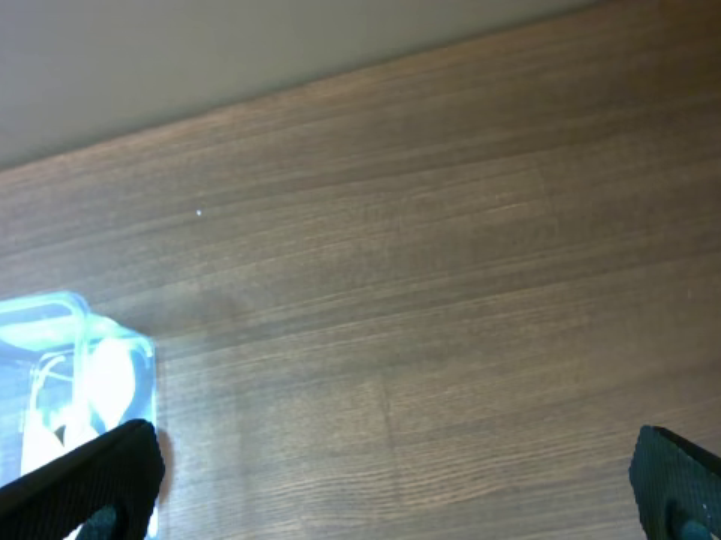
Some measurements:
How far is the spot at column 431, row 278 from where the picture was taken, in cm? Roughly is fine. 39
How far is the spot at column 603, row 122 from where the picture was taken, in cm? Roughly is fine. 41
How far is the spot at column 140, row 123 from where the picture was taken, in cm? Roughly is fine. 49
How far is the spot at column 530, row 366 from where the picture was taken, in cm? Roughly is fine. 36
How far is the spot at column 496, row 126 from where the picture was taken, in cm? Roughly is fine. 43
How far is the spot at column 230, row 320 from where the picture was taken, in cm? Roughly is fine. 41
